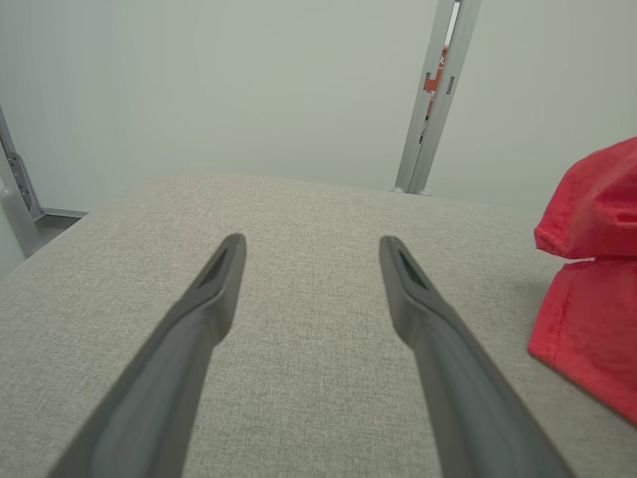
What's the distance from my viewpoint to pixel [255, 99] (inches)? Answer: 27.4in
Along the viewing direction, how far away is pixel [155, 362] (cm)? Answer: 6.2cm
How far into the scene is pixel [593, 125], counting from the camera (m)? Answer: 0.697m
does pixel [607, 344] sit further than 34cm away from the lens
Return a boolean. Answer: False
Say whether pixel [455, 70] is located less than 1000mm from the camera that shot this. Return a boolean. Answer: True
